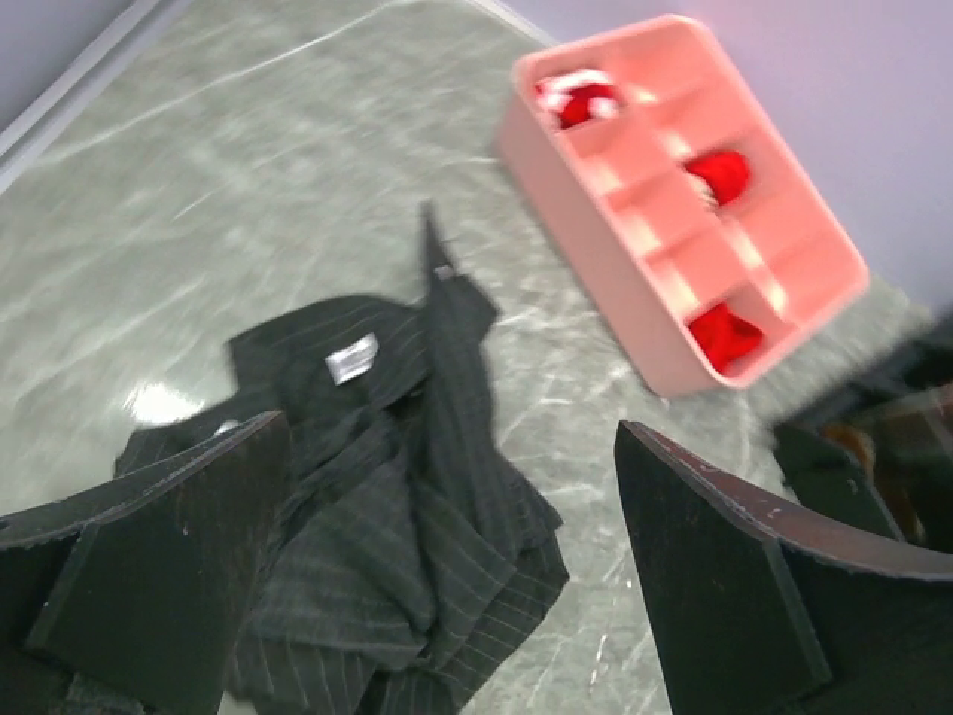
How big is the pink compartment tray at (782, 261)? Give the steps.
Actual size ≈ 30.9 cm
Opposite edges: (571, 45), (780, 359)
Apparent size = sqrt((780 - 571)^2 + (359 - 45)^2) = 377 px
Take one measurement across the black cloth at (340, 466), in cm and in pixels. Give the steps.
Actual size ≈ 27.4 cm
Opposite edges: (251, 331), (483, 682)
Apparent size = sqrt((483 - 251)^2 + (682 - 331)^2) = 421 px
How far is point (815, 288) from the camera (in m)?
0.565
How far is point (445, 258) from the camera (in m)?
0.448
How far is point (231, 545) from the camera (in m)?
0.115
